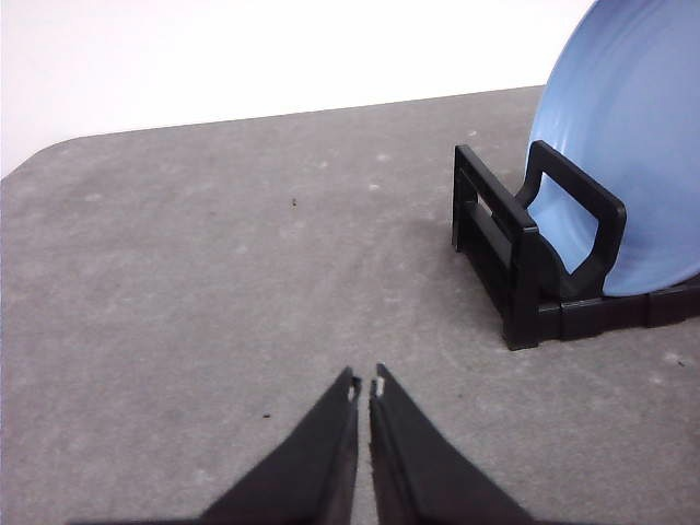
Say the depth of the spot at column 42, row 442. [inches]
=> 10.6 inches
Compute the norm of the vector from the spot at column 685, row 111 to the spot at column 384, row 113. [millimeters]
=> 442 millimeters
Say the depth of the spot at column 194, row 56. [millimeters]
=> 651 millimeters
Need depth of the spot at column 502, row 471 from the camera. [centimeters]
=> 23.1 centimeters
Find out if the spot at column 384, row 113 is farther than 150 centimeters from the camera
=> no
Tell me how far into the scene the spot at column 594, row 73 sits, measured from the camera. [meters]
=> 0.346 meters
